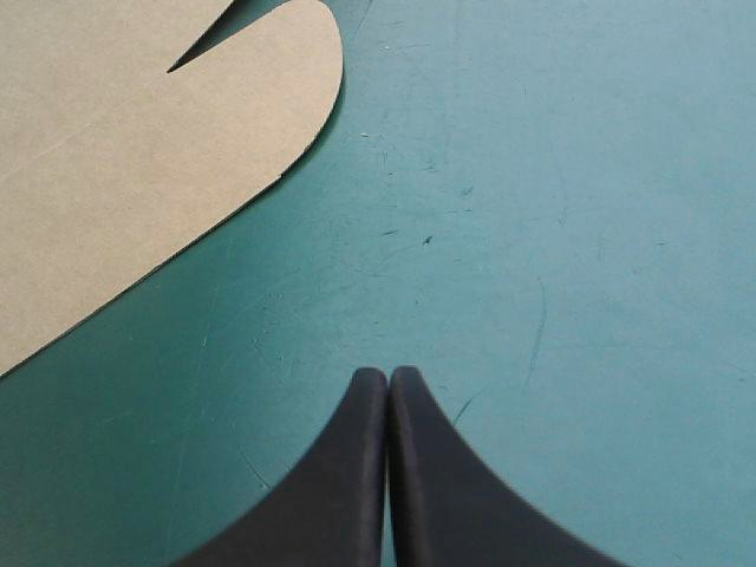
Does the box at (143, 155) appear on the right-hand side relative to the gripper?
Answer: No
how far do I still have to push forward to be even with the box at (143, 155)
I need it in centimeters.
Answer: 19.5
Say whether I should move up or down, in my camera's view, to point at the box at (143, 155).
Answer: up
